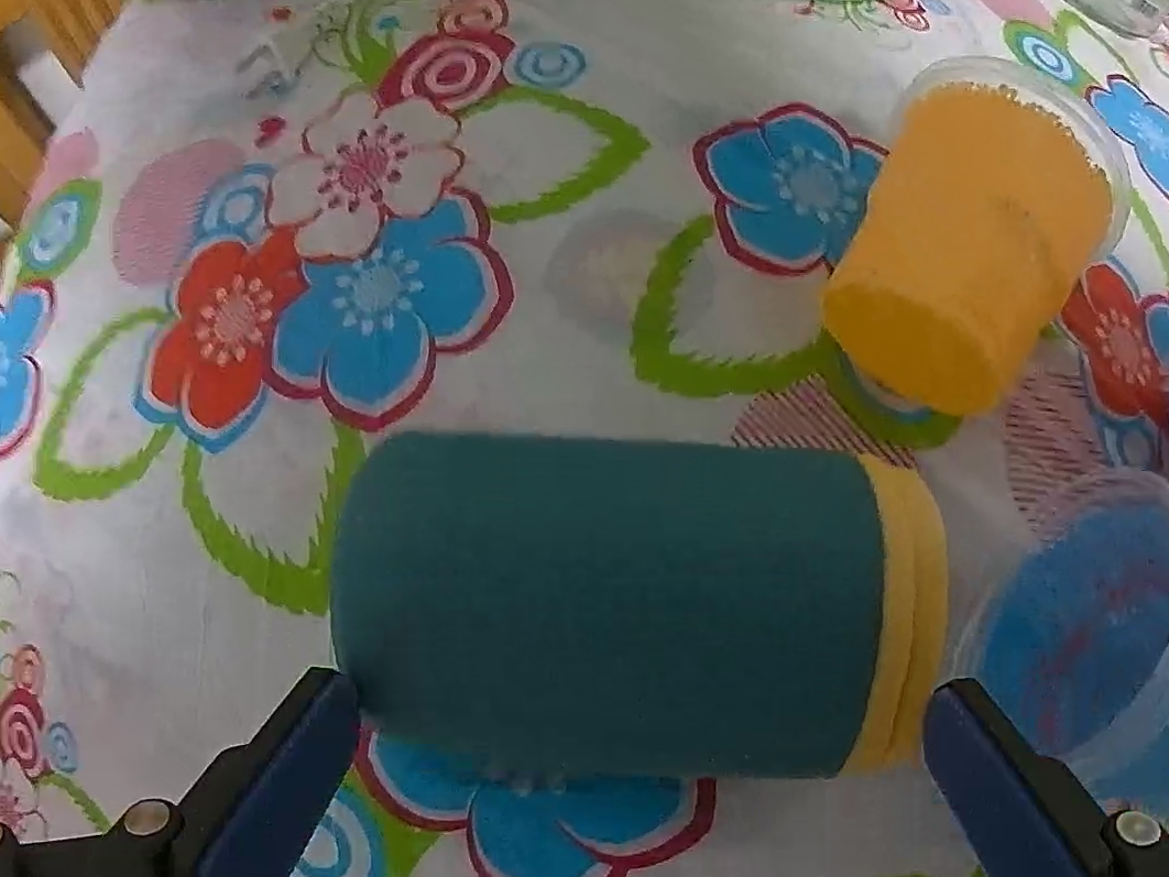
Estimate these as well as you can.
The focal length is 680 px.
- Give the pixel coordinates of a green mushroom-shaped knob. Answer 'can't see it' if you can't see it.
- can't see it
